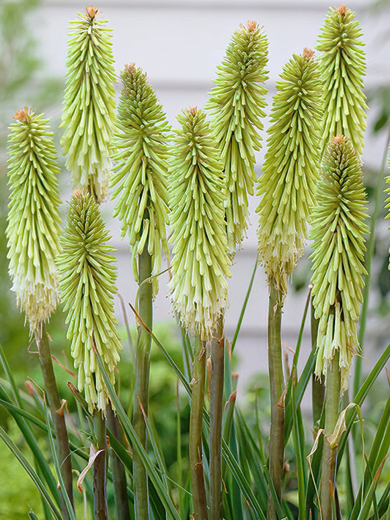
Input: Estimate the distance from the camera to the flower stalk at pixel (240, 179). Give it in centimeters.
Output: About 66.3 cm
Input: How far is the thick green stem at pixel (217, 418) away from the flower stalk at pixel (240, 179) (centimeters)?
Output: About 17.3 cm
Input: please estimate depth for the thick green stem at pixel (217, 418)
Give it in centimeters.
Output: About 64.2 cm
